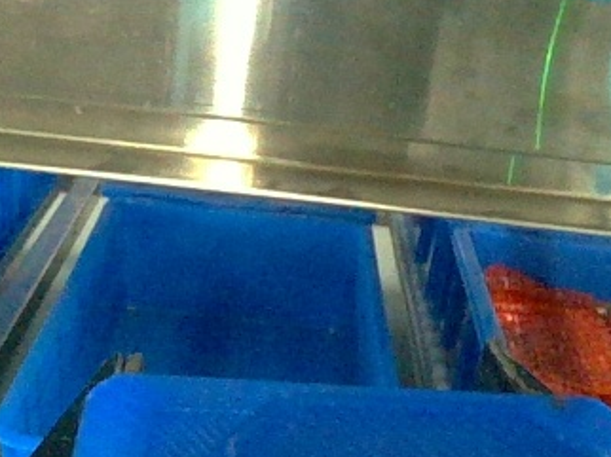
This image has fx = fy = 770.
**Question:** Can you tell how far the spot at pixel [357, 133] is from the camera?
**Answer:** 0.288 m.

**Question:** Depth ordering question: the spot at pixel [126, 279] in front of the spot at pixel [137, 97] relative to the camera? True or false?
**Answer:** False.

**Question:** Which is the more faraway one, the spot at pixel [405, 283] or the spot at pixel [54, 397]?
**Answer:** The spot at pixel [405, 283].

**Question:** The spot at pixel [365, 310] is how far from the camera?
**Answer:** 0.832 m.

